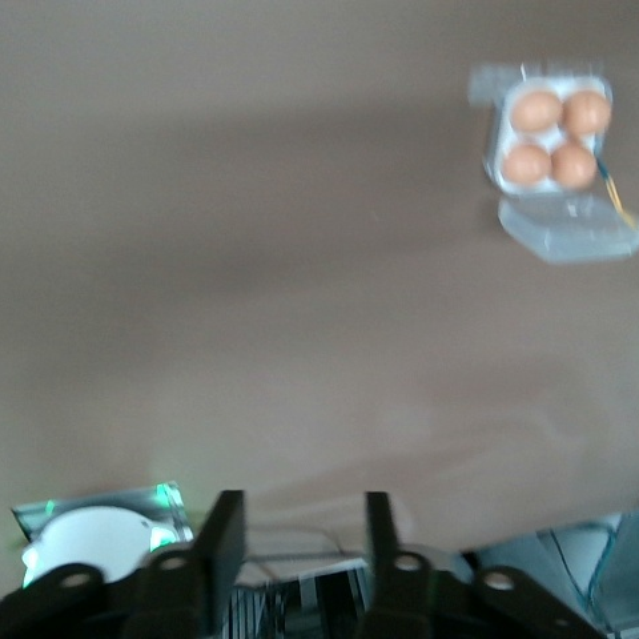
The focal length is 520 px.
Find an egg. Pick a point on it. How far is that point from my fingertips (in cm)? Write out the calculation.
Where the fingertips would meet: pixel (304, 520), depth ≈ 16.4 cm
Egg: pixel (535, 112), depth ≈ 45.5 cm
Forward = object depth − fingertip depth = 45.5 − 16.4 = 29.1 cm
Right of the fingertips ≈ 18.7 cm
Down from the fingertips ≈ -25.1 cm
Straight-line distance = √(forward² + right² + down²) = √(29.1² + 18.7² + (-25.1)²) = 42.7 cm
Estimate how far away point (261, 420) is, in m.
0.63
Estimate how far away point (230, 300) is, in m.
0.53
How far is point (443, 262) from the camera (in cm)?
56.1
